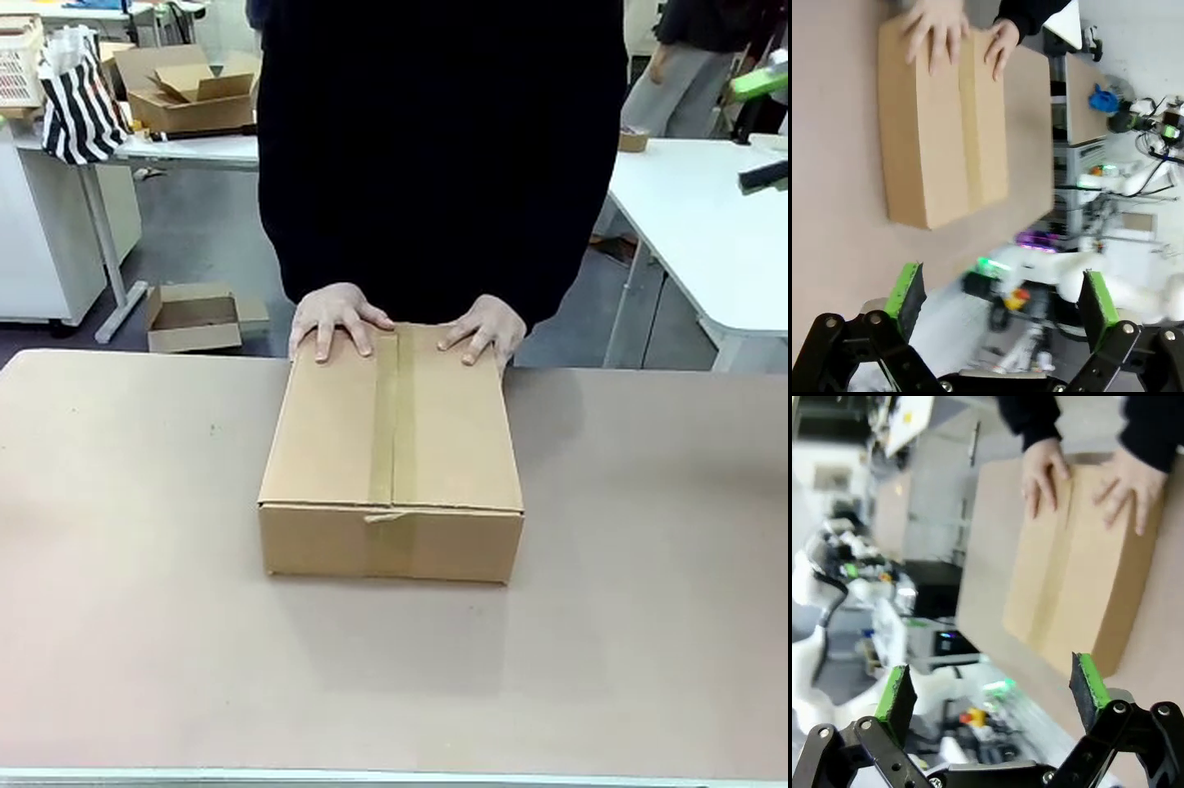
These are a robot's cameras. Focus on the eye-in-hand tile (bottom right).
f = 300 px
Query: Estimate how far from the lens the box seen at (1085, 580) is.
[a] 0.46 m
[b] 0.27 m
[c] 0.16 m
Result: [a] 0.46 m
Query: I'd like the distance from the camera to the surface at (835, 498).
[a] 3.25 m
[b] 4.81 m
Result: [b] 4.81 m
Query: Let me know the depth of the surface at (981, 523).
[a] 1.40 m
[b] 2.05 m
[c] 0.96 m
Result: [c] 0.96 m
Query: How far from the camera would you say the surface at (1096, 450) is?
[a] 0.74 m
[b] 0.53 m
[c] 1.47 m
[d] 1.04 m
Result: [c] 1.47 m
Query: The surface at (973, 437): more than 4 m from the lens or not?
[a] No
[b] Yes
Result: [a] No
